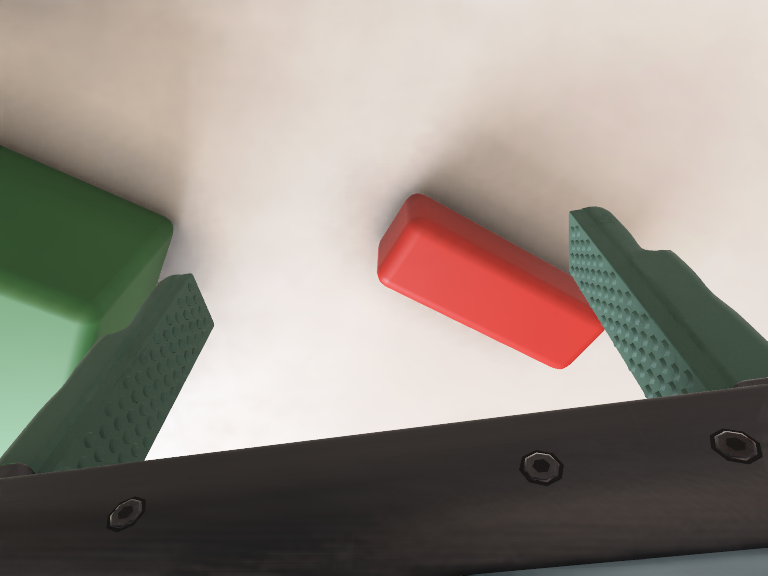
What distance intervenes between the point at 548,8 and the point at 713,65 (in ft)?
0.289

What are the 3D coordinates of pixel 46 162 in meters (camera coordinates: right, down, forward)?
(-0.187, -0.069, 0.280)

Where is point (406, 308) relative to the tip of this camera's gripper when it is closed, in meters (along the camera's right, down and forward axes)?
(0.016, 0.018, 0.176)

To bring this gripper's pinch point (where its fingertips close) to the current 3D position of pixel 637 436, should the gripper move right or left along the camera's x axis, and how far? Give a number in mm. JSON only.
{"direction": "right", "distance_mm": 31}

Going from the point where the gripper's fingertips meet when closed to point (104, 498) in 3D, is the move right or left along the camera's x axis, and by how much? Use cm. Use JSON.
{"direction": "left", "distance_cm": 3.5}

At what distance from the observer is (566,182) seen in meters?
0.281

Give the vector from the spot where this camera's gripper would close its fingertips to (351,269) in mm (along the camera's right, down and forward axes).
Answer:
(-19, -6, 161)

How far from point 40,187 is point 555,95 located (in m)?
0.266

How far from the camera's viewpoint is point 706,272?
31.1 cm

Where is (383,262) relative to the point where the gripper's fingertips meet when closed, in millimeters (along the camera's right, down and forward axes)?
(1, -8, 113)

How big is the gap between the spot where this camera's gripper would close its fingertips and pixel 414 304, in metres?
0.176

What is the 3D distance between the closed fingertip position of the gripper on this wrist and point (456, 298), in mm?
125

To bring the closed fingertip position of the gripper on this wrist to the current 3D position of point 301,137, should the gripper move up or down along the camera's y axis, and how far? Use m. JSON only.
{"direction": "up", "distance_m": 0.075}

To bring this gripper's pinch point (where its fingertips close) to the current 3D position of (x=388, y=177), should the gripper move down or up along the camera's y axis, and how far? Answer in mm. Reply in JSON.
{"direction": "up", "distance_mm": 56}

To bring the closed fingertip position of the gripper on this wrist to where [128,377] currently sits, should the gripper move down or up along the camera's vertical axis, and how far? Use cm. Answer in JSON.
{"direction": "down", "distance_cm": 2.5}

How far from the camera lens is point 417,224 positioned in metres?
0.250

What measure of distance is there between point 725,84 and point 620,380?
0.198 m

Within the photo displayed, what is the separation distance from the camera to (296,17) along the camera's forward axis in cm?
24.0

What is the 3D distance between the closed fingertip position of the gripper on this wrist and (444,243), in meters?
0.107

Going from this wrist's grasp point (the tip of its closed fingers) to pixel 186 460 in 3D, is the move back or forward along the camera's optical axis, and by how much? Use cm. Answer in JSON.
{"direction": "back", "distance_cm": 8.4}
